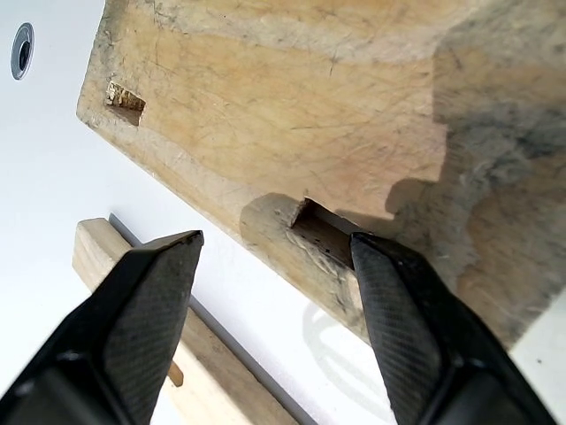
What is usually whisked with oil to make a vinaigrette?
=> Vinegar
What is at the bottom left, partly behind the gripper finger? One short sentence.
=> It is a light wooden bar.
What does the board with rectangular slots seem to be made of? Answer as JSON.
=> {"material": "wood"}
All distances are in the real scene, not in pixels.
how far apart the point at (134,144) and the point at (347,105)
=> 114 mm
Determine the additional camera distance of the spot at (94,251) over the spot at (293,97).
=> 70 mm
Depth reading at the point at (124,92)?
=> 148 mm
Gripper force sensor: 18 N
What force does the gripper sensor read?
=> 18 N
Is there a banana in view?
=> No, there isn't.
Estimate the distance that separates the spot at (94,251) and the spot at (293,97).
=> 155 mm
